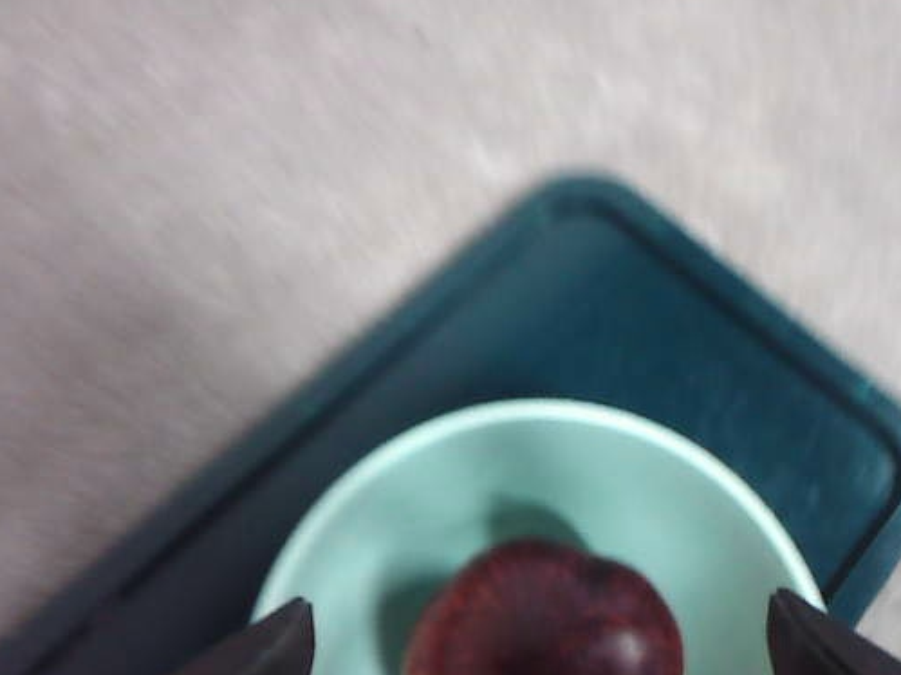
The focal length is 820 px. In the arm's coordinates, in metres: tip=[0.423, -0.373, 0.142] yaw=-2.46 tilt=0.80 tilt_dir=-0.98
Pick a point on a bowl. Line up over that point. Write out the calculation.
Bowl: pixel (600, 477)
Where the gripper would land: (526, 671)
Error right in the image ≈ 0.020 m
Error up in the image ≈ 0.051 m
Image right, in the arm's axes = (cos(yaw), sin(yaw)) = (cos(-2.46), sin(-2.46)) = (-0.777, -0.630)
Image up, in the arm's axes = (-sin(yaw), cos(yaw)) = (0.630, -0.777)
Move = error right × image right + error up × image up = 0.020 × (-0.777, -0.630) + 0.051 × (0.630, -0.777) = (0.017, -0.052) m
Target = tip + move = (0.423, -0.373) + (0.017, -0.052) = (0.440, -0.425) m
Distance to move = √(0.017² + (-0.052)²) = 0.055 m
Lined up to begin with (within 0.02 m)? 0.055 ≥ 0.02, so no
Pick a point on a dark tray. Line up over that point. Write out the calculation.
Dark tray: pixel (585, 296)
Where the gripper would land: (526, 671)
Error right in the image ≈ 0.022 m
Error up in the image ≈ 0.125 m
Image right, in the arm's axes = (cos(yaw), sin(yaw)) = (cos(-2.46), sin(-2.46)) = (-0.777, -0.630)
Image up, in the arm's axes = (-sin(yaw), cos(yaw)) = (0.630, -0.777)
Move = error right × image right + error up × image up = 0.022 × (-0.777, -0.630) + 0.125 × (0.630, -0.777) = (0.062, -0.111) m
Target = tip + move = (0.423, -0.373) + (0.062, -0.111) = (0.485, -0.484) m
Distance to move = √(0.062² + (-0.111)²) = 0.127 m
Lined up to begin with (within 0.02 m)? 0.127 ≥ 0.02, so no
